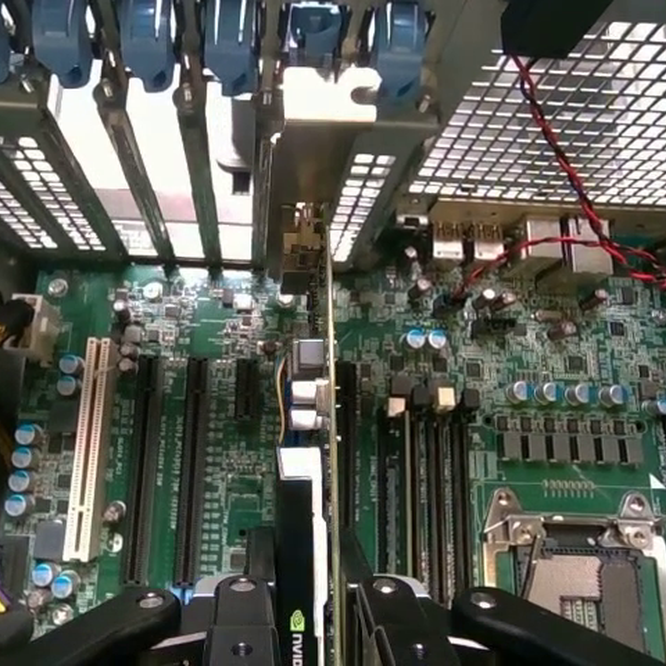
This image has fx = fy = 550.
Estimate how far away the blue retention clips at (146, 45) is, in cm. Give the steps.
Actual span ≈ 1.2 cm
Opposite edges: (121, 47), (174, 44)
Span in the image = √((174 − 121)² + (47 − 44)²) = 53 px
Distance from the camera = focal length × actual span ÷ span in the image = 550 × 1.2 ÷ 53 = 12.5 cm
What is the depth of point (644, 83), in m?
0.15
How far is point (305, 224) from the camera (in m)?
0.18
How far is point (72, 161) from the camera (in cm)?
16.5
